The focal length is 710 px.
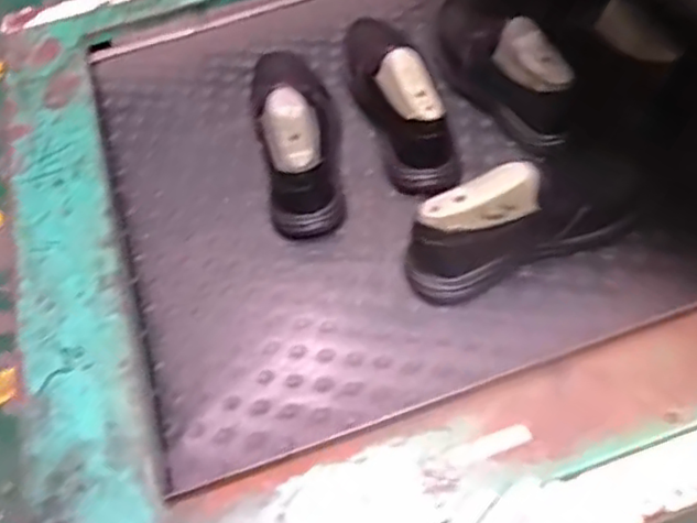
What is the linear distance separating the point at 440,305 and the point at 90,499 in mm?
373

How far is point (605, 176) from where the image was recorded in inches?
31.87

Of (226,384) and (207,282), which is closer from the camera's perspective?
(226,384)

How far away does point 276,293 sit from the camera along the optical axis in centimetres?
76.2

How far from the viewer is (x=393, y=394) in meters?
0.673

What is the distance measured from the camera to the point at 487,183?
2.226ft

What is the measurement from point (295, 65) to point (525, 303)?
0.454 metres

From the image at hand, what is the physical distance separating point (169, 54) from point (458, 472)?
2.491ft

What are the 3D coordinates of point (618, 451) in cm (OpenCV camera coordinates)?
(22.7, 16.0, 59.8)

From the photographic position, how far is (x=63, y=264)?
79.0 cm

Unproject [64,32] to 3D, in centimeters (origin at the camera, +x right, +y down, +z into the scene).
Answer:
(-43.2, -34.8, 107.1)

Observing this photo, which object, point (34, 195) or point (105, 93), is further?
point (105, 93)

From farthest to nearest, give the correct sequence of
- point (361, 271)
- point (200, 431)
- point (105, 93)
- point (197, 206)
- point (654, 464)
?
1. point (105, 93)
2. point (197, 206)
3. point (361, 271)
4. point (200, 431)
5. point (654, 464)

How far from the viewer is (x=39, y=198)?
86.4cm

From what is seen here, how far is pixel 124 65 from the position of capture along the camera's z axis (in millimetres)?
1041

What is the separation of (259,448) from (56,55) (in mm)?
699

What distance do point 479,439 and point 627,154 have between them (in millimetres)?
395

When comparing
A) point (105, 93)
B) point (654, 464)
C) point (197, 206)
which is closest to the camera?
point (654, 464)

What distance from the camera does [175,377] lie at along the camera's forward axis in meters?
0.708

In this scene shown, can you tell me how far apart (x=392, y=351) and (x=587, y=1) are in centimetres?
60.1

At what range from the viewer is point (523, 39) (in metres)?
0.818

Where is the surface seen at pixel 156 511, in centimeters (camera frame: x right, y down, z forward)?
(-16.4, 21.4, 61.0)

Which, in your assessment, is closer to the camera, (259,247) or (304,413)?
(304,413)
